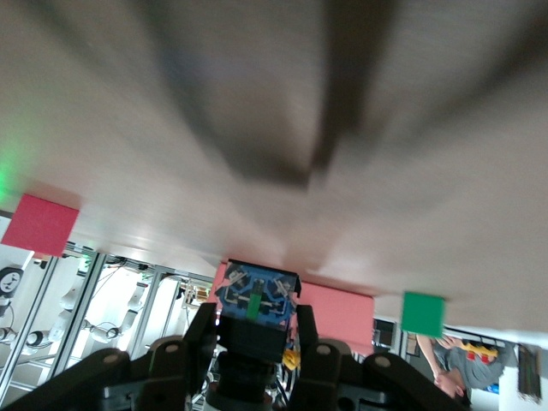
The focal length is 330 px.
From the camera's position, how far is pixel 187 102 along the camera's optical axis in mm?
109

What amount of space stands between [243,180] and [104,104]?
0.070m

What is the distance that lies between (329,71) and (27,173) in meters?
0.280

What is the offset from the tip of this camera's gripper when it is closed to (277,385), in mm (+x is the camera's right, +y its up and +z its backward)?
(11, -62, -69)

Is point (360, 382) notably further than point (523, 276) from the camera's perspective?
No

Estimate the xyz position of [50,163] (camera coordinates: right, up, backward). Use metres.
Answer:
(-0.152, 0.030, -0.222)

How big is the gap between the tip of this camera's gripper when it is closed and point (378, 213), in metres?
0.087

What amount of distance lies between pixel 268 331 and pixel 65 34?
0.123 meters

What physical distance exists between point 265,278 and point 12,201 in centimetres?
46.6

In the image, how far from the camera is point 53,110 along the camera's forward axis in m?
0.139

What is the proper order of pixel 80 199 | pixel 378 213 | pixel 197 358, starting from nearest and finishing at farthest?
1. pixel 197 358
2. pixel 378 213
3. pixel 80 199

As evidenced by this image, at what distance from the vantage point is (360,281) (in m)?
0.443

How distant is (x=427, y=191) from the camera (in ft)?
0.438

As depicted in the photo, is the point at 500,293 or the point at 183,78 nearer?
the point at 183,78

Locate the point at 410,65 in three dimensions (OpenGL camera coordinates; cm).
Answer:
(3.0, 3.2, -7.3)

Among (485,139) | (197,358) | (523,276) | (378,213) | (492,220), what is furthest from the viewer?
(523,276)

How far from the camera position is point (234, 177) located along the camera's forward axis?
0.552ft

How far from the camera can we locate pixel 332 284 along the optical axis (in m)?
0.554

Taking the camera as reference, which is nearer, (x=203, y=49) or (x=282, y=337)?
(x=203, y=49)

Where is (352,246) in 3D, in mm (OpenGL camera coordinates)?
(59, -29, -258)

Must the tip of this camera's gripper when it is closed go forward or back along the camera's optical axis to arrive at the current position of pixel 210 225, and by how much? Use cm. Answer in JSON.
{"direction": "forward", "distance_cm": 13.9}

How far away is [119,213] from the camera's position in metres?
0.351

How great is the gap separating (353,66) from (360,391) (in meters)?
0.096

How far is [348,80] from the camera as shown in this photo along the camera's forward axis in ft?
0.269

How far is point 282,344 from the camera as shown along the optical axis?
0.138 m

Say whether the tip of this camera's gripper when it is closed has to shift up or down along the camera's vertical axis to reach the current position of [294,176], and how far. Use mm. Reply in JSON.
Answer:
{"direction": "up", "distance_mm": 77}

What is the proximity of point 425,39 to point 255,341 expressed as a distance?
0.122 meters
